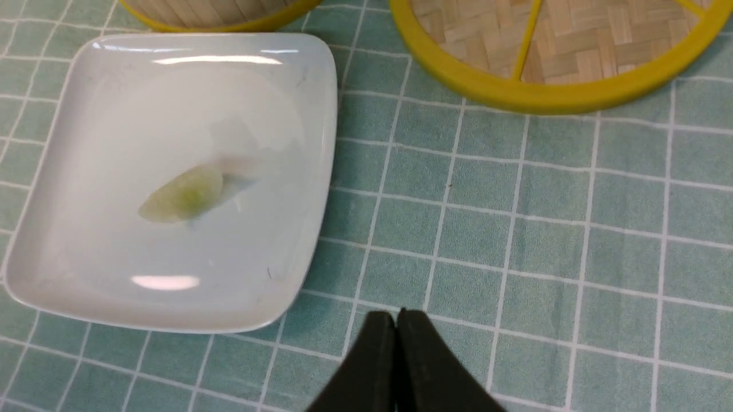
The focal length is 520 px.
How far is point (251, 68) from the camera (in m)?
0.43
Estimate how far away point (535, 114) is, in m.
0.38
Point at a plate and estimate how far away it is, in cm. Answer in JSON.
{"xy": [179, 100], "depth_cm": 43.1}
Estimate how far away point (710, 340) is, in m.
0.31
